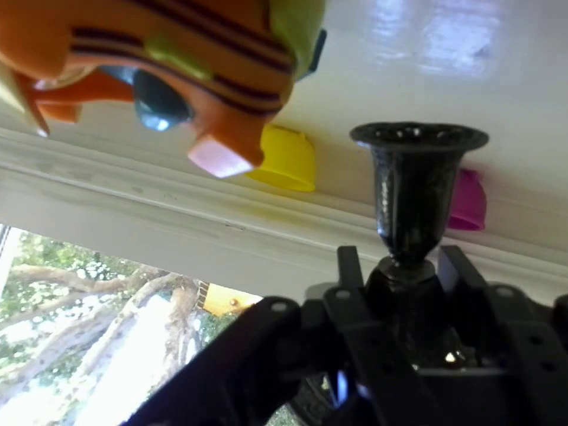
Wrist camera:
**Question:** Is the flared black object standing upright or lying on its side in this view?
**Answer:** It appears upright, with its wide rim at the top.

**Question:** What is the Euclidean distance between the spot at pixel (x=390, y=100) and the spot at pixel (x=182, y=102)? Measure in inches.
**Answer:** 4.8 in

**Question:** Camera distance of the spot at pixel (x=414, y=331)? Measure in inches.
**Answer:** 5.7 in

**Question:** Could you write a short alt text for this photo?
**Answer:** A robot gripper's view of a glossy white surface by a window, with a colourful striped toy and yellow and magenta objects nearby.

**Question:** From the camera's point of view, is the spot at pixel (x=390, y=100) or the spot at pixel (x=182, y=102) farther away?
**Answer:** The spot at pixel (x=390, y=100)

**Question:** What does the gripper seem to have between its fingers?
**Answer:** A shiny black object with a flared top

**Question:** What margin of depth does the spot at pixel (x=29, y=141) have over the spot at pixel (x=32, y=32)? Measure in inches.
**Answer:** 11.1 in

